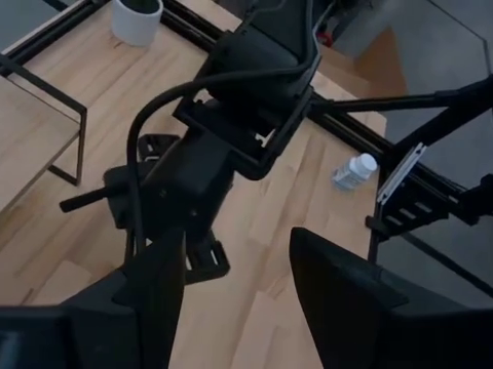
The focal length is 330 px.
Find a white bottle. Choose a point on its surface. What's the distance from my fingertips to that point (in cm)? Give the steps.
Where the fingertips would meet: at (242, 245), depth ≈ 11.0 cm
White bottle: at (354, 172), depth ≈ 66.2 cm
Ahead = object depth - fingertip depth = 66.2 - 11.0 = 55.2 cm
Right of the fingertips ≈ 27.6 cm
Down from the fingertips ≈ -4.9 cm
Total distance = sqrt(ahead^2 + right^2 + down^2) = sqrt(55.2^2 + 27.6^2 + (-4.9)^2) = 61.9 cm
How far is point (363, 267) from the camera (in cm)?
7.6
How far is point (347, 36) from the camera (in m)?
2.704
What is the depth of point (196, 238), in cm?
24.1
